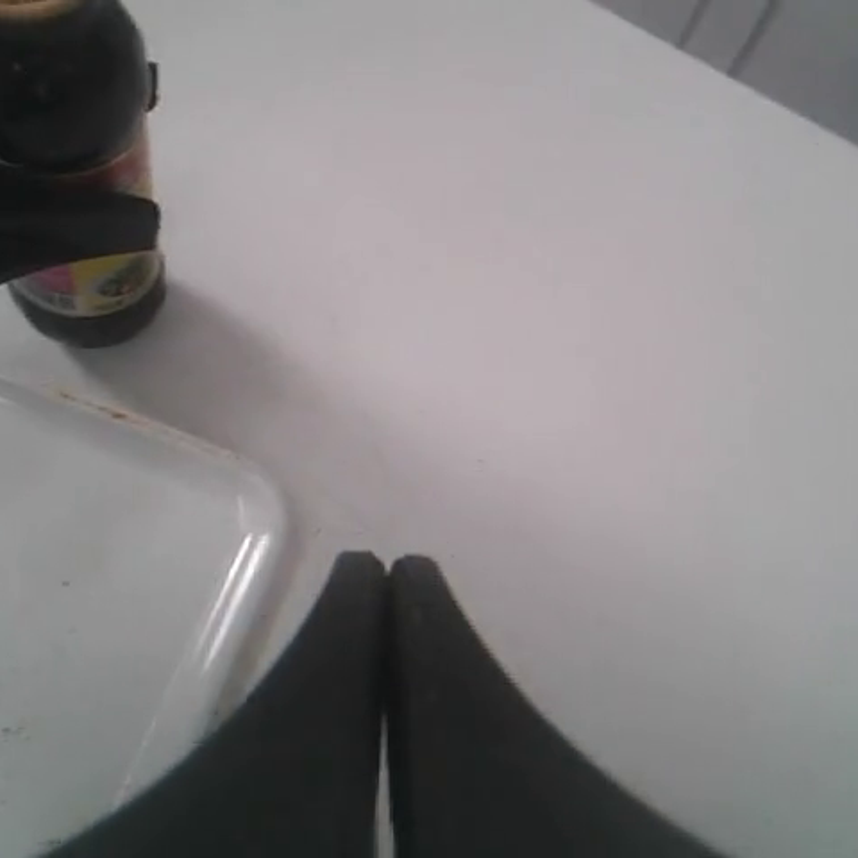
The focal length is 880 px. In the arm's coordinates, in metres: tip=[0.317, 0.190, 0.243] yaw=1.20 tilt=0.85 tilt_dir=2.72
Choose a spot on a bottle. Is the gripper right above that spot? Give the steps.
Bottle: pixel (42, 84)
Spot straight below the gripper: (332, 778)
Error right in the image ≈ -0.095 m
Error up in the image ≈ 0.171 m
Image right, in the arm's axes = (cos(yaw), sin(yaw)) = (cos(1.20), sin(1.20)) = (0.362, 0.932)
Image up, in the arm's axes = (-sin(yaw), cos(yaw)) = (-0.932, 0.362)
Move = error right · image right + error up · image up = -0.095 · (0.362, 0.932) + 0.171 · (-0.932, 0.362) = (-0.194, -0.027) m
New position = tip + move = (0.317, 0.190) + (-0.194, -0.027) = (0.123, 0.163) m
Distance to move = √((-0.194)² + (-0.027)²) = 0.196 m
Lined up (within 0.02 m)? 0.196 ≥ 0.02, so no
